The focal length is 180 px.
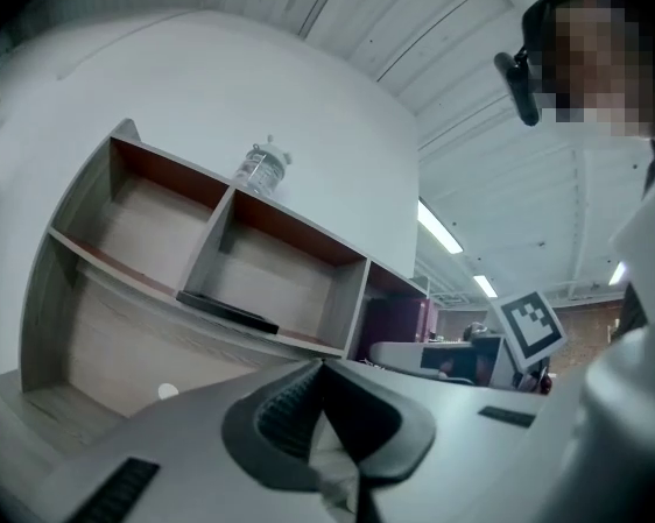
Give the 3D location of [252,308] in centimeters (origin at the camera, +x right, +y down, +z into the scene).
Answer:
(-16.9, 10.4, 36.8)

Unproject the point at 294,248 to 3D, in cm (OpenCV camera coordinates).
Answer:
(-8.5, -3.3, 44.6)

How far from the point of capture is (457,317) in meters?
4.485

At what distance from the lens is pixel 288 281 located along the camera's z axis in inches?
16.63

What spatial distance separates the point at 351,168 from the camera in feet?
2.013

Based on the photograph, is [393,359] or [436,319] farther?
[436,319]

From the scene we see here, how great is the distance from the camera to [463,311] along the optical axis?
4423mm

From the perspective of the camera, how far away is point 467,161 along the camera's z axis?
1.399 metres

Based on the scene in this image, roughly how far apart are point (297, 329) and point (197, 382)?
0.862 ft

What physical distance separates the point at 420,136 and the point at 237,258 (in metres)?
1.912

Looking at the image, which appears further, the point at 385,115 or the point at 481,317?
the point at 481,317

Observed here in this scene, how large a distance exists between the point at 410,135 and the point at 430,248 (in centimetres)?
238.2

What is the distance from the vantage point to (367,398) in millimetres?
63

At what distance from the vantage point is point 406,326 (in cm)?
41.2

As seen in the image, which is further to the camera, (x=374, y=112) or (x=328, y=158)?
(x=374, y=112)

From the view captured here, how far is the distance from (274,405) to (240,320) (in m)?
0.203

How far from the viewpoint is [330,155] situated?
0.574 m

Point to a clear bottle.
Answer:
[261, 164]
